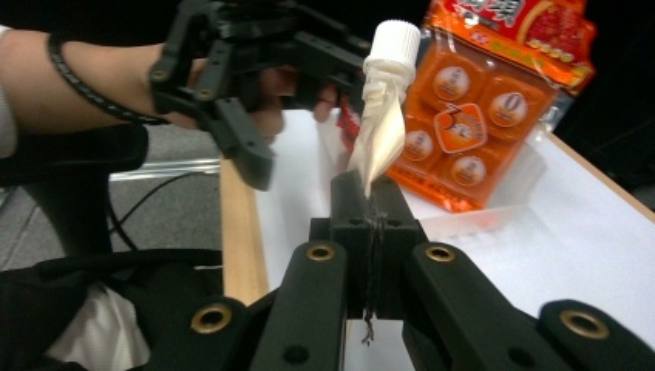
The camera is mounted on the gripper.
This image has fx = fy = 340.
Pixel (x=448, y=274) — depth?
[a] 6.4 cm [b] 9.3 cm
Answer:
a
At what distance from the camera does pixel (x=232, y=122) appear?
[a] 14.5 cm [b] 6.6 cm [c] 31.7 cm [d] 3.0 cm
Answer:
a
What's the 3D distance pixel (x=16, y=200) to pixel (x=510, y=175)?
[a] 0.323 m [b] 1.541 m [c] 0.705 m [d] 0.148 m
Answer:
b
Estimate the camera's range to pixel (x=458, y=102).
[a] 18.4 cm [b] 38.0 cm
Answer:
b
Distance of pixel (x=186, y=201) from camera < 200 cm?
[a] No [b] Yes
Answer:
b
